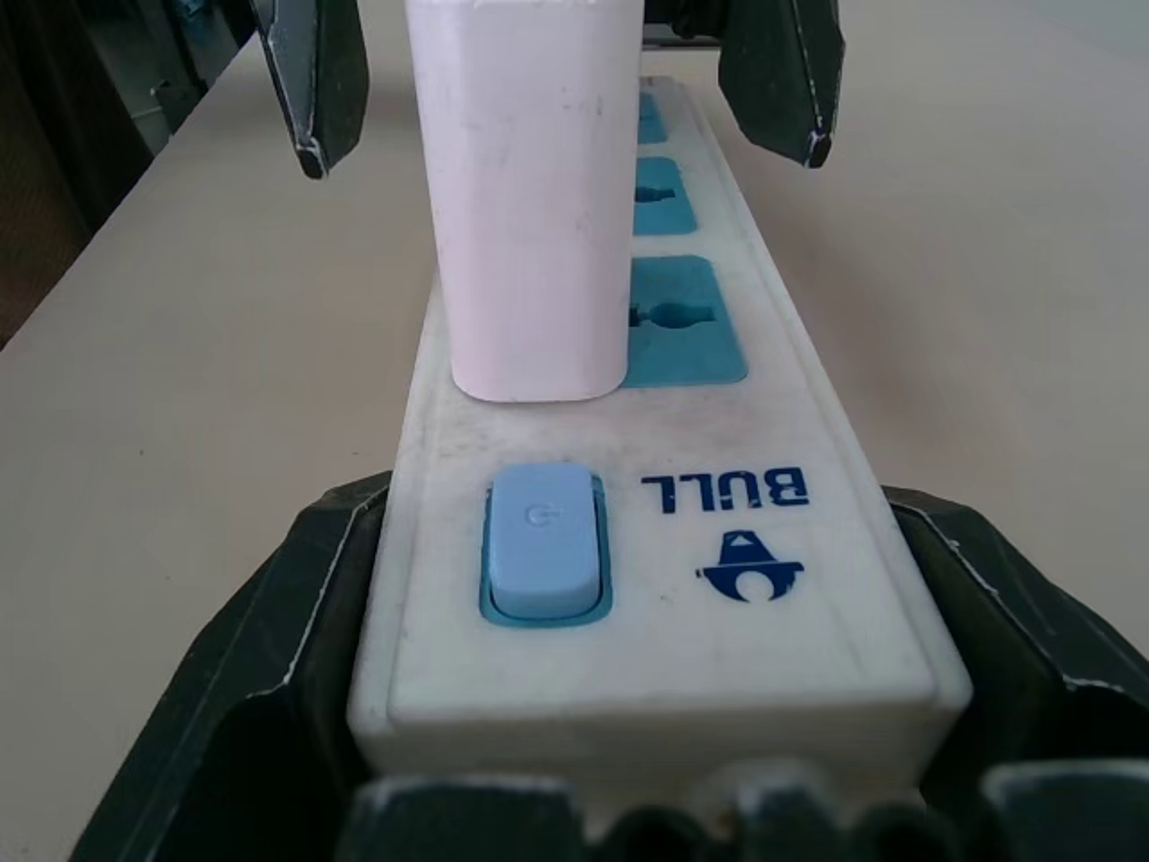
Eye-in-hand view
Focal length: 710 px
<question>Zoomed in at the top of this image and scrolling down, which of the pale blue switch at pixel (544, 530) or the power strip at pixel (715, 665) comes into view first?
[A] the power strip
[B] the pale blue switch</question>
<answer>B</answer>
<question>If a horizontal line swept up the image from its bottom edge, which would it touch first, the power strip at pixel (715, 665) or the pale blue switch at pixel (544, 530)?
[A] the power strip
[B] the pale blue switch</question>
<answer>A</answer>
